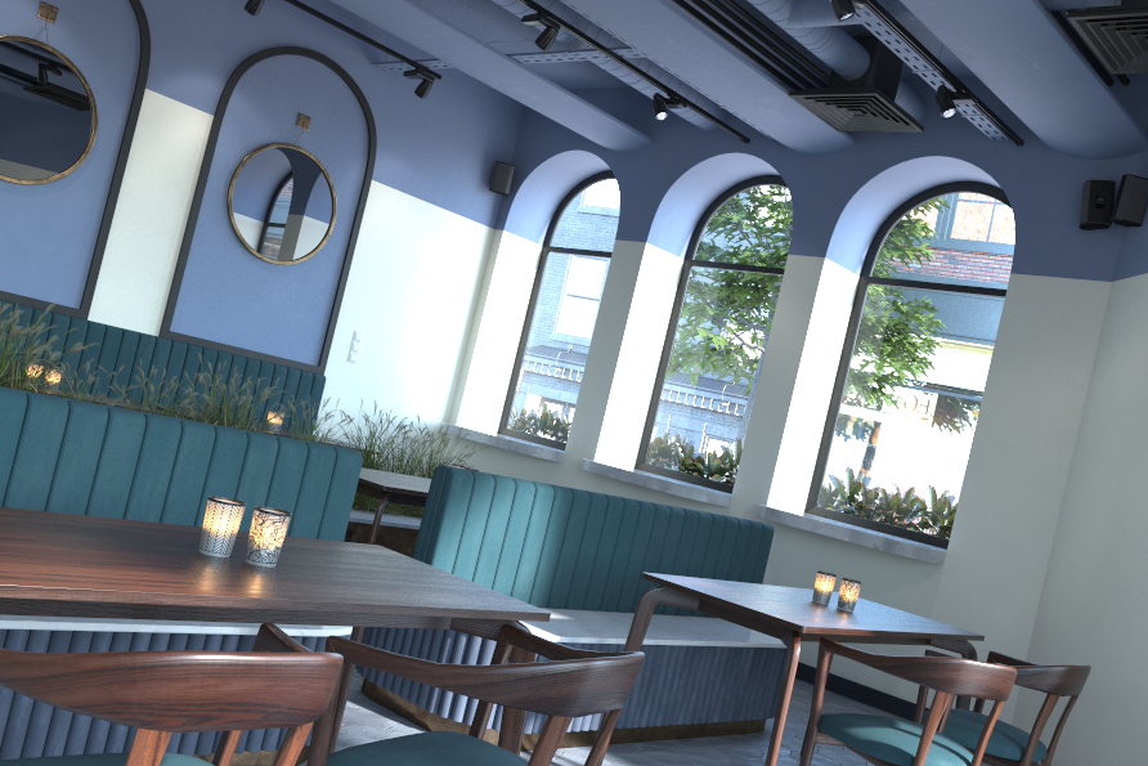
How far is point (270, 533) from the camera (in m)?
2.429
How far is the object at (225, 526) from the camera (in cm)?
245.5
